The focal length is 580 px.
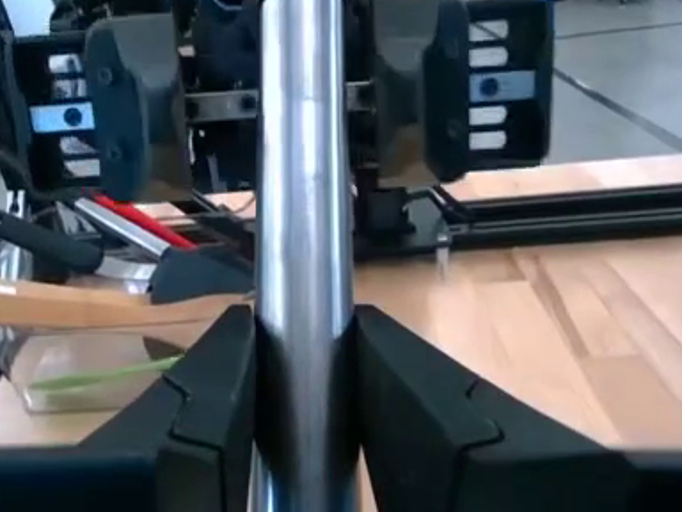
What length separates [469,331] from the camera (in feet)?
1.633

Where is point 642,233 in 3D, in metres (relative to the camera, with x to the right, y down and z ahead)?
(0.288, -0.023, 0.607)

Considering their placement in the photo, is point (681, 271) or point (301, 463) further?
point (681, 271)

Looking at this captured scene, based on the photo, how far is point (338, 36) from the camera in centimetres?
11.6

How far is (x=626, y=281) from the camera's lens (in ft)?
1.792

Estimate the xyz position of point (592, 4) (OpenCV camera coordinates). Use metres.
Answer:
(2.327, -2.368, 5.705)

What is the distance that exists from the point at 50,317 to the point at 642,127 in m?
3.300

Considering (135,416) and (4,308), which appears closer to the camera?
(135,416)

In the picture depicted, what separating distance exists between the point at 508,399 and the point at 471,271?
0.510 meters

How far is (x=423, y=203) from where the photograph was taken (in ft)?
2.110

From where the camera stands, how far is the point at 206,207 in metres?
0.570

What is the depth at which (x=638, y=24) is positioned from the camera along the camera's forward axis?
198.59 inches

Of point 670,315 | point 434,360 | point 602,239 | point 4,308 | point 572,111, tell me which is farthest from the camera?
point 572,111

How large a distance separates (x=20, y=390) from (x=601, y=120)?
10.936 ft

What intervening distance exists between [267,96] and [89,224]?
0.423 metres

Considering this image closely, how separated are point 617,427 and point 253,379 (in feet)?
1.258

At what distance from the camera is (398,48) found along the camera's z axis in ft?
0.503

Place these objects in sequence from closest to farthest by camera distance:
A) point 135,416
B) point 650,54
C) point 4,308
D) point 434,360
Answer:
point 135,416, point 434,360, point 4,308, point 650,54

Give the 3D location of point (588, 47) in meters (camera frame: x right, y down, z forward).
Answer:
(1.812, -1.555, 4.522)

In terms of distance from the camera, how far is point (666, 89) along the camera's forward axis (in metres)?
3.573

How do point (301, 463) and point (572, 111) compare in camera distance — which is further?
point (572, 111)

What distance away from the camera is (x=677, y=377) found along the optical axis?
1.458 ft

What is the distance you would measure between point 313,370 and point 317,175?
0.035 metres
